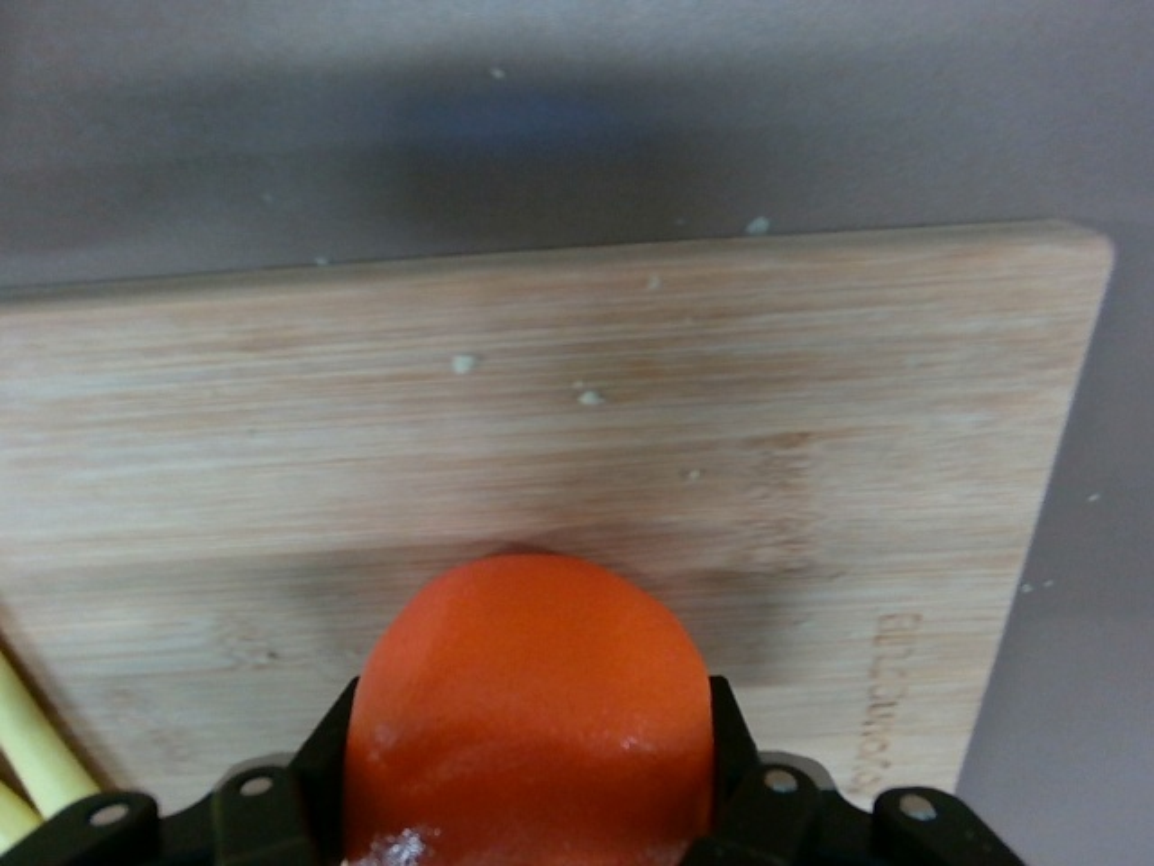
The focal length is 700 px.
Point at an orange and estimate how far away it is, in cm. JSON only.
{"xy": [531, 726], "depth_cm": 11.1}
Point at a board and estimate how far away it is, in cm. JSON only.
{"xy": [799, 433], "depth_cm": 13.6}
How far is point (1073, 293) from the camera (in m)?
0.123
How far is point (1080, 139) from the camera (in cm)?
12.4
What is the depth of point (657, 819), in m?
0.112
